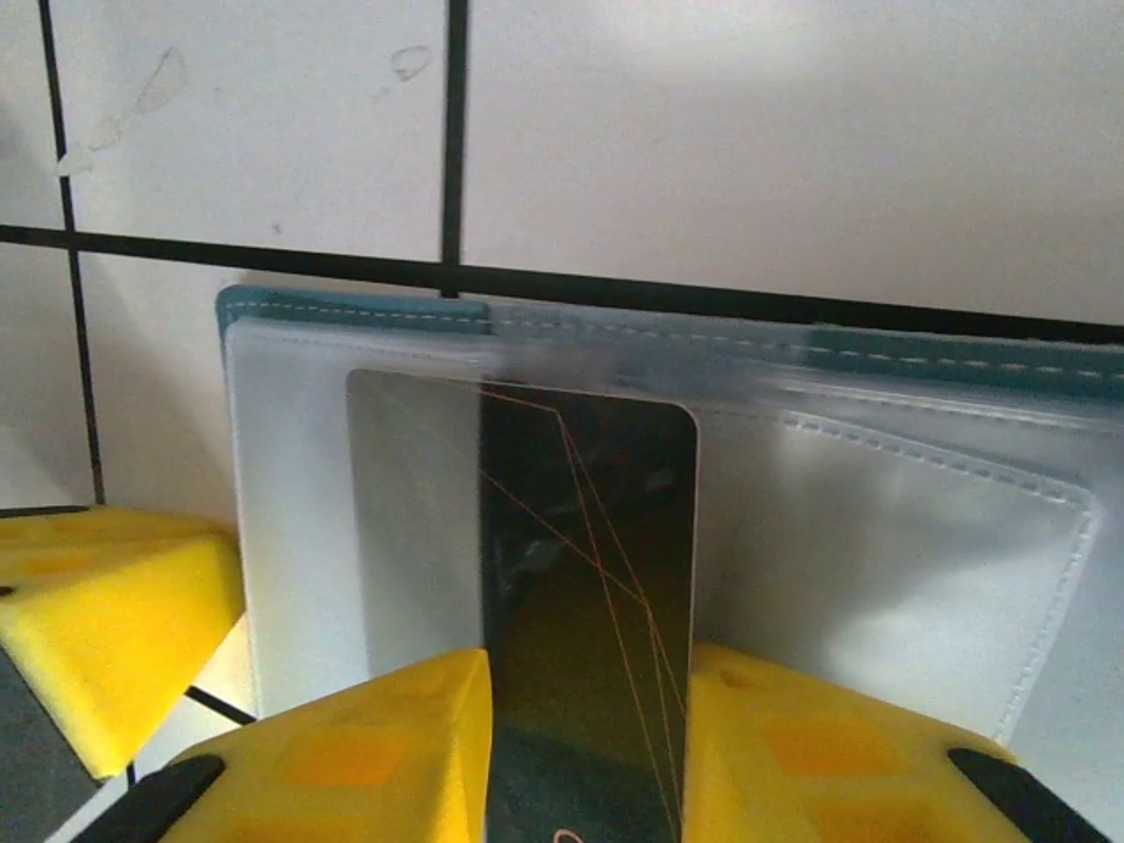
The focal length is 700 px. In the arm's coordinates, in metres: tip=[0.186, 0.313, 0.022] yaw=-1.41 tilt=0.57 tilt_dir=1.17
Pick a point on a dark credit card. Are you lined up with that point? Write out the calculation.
Dark credit card: pixel (589, 562)
Where the gripper would land: (576, 684)
Error right in the picture ≈ 0.004 m
Error up in the picture ≈ 0.021 m
Picture right, in the arm's axes = (cos(yaw), sin(yaw)) = (cos(-1.41), sin(-1.41)) = (0.160, -0.987)
Picture up, in the arm's axes = (-sin(yaw), cos(yaw)) = (0.987, 0.160)
Move = error right × picture right + error up × picture up = 0.004 × (0.160, -0.987) + 0.021 × (0.987, 0.160) = (0.021, -0.001) m
Goal = tip + move = (0.186, 0.313) + (0.021, -0.001) = (0.207, 0.312) m
Length of the move = √(0.021² + (-0.001)²) = 0.021 m
Lined up (within 0.02 m)? 0.021 ≥ 0.02, so no
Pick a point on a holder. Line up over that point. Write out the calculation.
Holder: pixel (353, 313)
Where the gripper would land: (576, 684)
Error right in the picture ≈ -0.044 m
Error up in the picture ≈ 0.051 m
Picture right, in the arm's axes = (cos(yaw), sin(yaw)) = (cos(-1.41), sin(-1.41)) = (0.160, -0.987)
Picture up, in the arm's axes = (-sin(yaw), cos(yaw)) = (0.987, 0.160)
Move = error right × picture right + error up × picture up = -0.044 × (0.160, -0.987) + 0.051 × (0.987, 0.160) = (0.043, 0.052) m
Goal = tip + move = (0.186, 0.313) + (0.043, 0.052) = (0.229, 0.365) m
Length of the move = √(0.043² + 0.052²) = 0.067 m
Lined up to begin with (within 0.02 m)? 0.067 ≥ 0.02, so no
